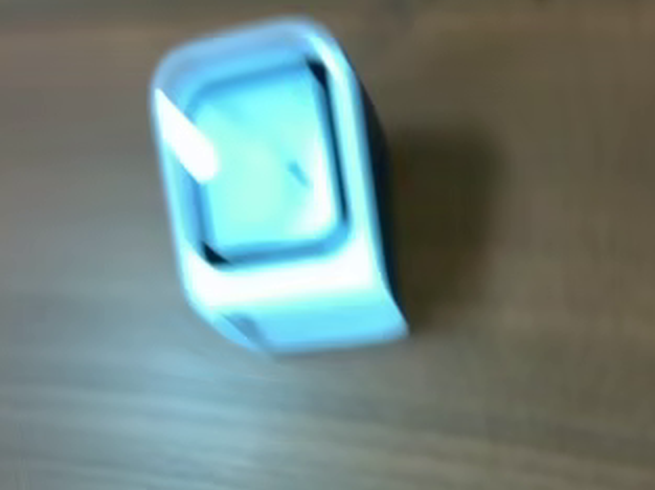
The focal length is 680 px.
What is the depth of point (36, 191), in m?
0.407
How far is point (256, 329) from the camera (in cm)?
31.8
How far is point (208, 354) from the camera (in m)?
0.355
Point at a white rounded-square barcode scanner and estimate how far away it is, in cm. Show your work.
Location: (268, 130)
Endpoints: (250, 26), (304, 351)
Size in pixels = √((304 - 250)² + (351 - 26)²) = 329 px
Actual size ≈ 14.6 cm
Depth = focal length · actual size / size in pixels = 680 · 14.6 / 329 = 30.2 cm
